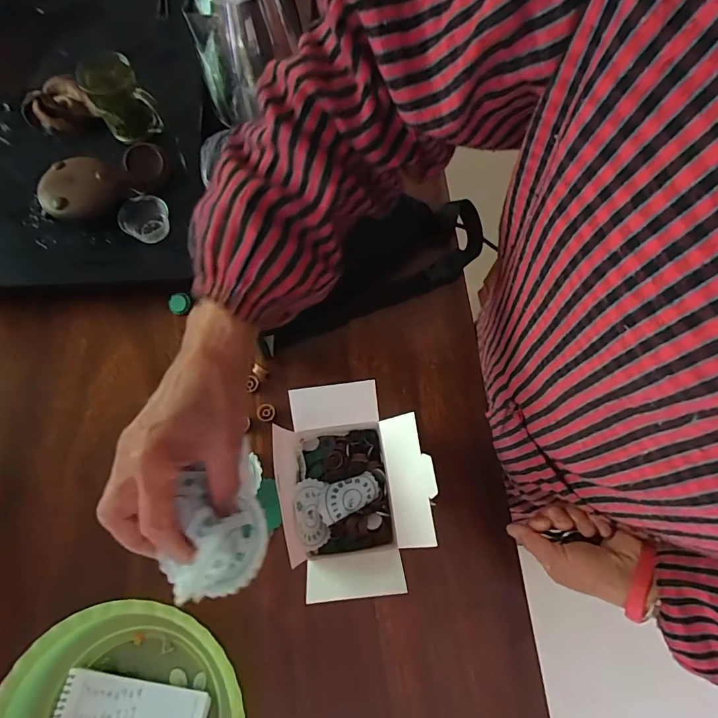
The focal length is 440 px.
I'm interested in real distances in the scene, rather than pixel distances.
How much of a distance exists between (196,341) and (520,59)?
232mm

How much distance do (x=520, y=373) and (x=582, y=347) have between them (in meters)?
0.106

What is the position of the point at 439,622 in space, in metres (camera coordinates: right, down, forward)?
(0.087, 0.283, 0.470)

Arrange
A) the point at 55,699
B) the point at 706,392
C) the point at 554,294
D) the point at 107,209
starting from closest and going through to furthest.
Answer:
the point at 706,392, the point at 554,294, the point at 55,699, the point at 107,209

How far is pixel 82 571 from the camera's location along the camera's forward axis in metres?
0.476

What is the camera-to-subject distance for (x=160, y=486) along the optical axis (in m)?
0.251

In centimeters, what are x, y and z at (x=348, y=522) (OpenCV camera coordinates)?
(-1.2, 17.9, 47.8)

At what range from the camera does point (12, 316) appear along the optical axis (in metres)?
0.557

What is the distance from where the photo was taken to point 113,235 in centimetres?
55.8

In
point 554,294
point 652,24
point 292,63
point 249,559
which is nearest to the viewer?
point 652,24

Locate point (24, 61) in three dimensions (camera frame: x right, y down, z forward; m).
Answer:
(-0.460, -0.408, 0.603)

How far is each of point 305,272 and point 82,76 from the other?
501mm

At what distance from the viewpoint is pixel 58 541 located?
0.480 m

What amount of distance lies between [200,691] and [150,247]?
1.653 feet

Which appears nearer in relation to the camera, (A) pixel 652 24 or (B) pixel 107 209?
(A) pixel 652 24

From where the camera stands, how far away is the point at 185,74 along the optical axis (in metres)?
0.669

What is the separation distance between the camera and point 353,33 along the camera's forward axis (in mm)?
249

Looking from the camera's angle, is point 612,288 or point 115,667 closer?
point 612,288

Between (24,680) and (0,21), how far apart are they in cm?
82.2

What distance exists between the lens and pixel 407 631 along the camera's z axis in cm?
46.9

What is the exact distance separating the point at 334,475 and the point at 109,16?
0.742 m

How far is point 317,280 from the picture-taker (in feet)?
0.959

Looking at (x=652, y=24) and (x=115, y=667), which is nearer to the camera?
(x=652, y=24)
